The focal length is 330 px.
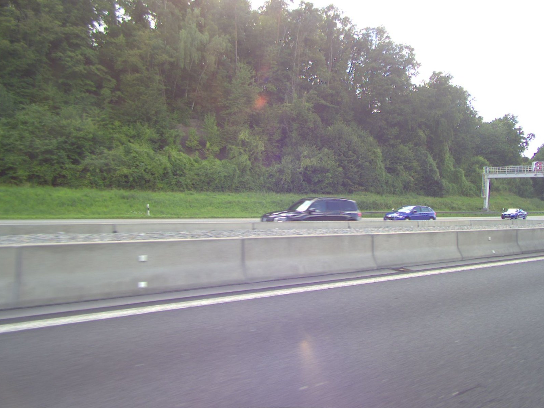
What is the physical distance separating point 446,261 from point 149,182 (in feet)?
122

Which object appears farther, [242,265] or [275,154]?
[275,154]

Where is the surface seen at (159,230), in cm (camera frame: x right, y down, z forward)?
(-268, 60, 813)

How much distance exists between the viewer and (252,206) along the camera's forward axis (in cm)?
3697

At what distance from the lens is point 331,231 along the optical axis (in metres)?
9.41

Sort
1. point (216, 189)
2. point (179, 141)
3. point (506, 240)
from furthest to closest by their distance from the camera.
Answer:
point (179, 141) > point (216, 189) > point (506, 240)

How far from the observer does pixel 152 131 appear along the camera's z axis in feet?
150

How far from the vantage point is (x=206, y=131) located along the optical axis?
52.6m

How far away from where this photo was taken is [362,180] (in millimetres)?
58874

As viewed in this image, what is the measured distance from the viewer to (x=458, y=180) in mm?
75669

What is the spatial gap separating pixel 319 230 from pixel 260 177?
4037 centimetres

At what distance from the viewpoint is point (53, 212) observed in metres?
26.3

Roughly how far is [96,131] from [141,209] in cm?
1502

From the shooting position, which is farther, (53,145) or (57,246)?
(53,145)

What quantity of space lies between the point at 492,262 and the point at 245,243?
6.87 metres

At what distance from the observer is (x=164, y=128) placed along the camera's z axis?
47948mm

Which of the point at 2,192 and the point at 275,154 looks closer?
the point at 2,192

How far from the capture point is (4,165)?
112ft

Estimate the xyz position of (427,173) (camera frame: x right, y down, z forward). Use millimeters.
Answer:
(32918, -6215, 69220)

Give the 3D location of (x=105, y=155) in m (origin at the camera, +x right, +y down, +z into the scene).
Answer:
(-18.80, -5.27, 38.98)

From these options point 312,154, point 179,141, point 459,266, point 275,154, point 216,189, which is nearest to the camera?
point 459,266

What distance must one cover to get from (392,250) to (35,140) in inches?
1516

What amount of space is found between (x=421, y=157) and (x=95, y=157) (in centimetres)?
6089
